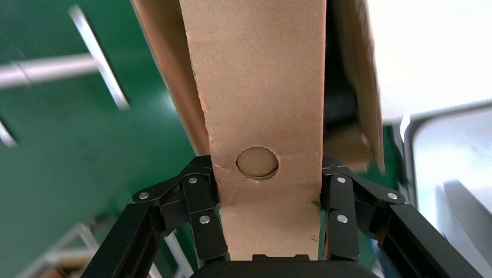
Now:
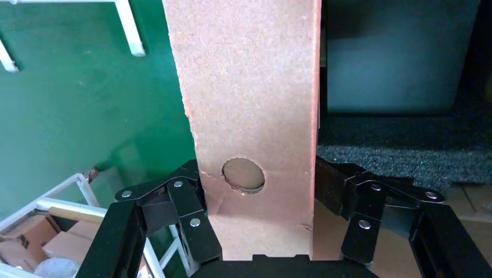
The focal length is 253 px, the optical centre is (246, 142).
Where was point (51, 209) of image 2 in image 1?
[61, 260]
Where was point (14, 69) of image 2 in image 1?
[12, 143]
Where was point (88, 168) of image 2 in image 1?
[88, 218]
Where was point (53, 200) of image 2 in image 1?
[61, 251]
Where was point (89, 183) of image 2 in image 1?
[92, 234]
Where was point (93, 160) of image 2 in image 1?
[92, 212]
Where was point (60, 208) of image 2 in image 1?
[69, 258]
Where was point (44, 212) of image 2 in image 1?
[53, 266]
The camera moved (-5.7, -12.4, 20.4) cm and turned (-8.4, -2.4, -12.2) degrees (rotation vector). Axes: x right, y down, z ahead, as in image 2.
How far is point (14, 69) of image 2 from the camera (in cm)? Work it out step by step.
Match in image 1: (12, 143)
Lens distortion: small
With the camera's turn undone = (12, 143) rotated by (8.4, 2.4, 12.2) degrees = (34, 59)
Parallax in x = 34 - 14 = 20 px
Pixels from centre = 34 - 246 = -212 px
Depth = (focal length * move right - pixels from centre * move ahead) / parallax = (253 * (-5.7) - (-212) * 20.4) / 20 = (-1442.1 - (-4324.8)) / 20 = 2882.7 / 20 = 144.1 cm
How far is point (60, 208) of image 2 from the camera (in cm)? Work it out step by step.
Match in image 1: (69, 258)
Lens distortion: small
With the camera's turn undone = (69, 258) rotated by (8.4, 2.4, 12.2) degrees = (76, 178)
Parallax in y = 178 - 208 = -30 px
Pixels from centre = 178 - 142 = 36 px
Depth = (focal length * move down - pixels from centre * move ahead) / parallax = (253 * (-12.4) - 36 * 20.4) / (-30) = (-3137.2 - 734.4) / (-30) = -3871.6 / (-30) = 129.1 cm
